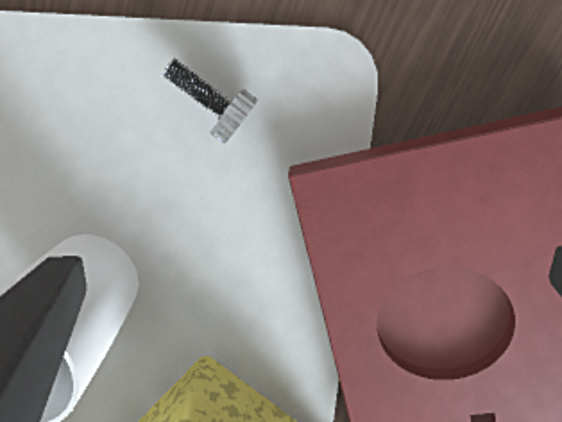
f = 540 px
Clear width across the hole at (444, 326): 1.4 in
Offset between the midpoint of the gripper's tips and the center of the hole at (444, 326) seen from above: 1.9 in
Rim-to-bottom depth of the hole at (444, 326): 0.2 in
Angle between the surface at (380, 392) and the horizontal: 0°
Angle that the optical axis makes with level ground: 68°
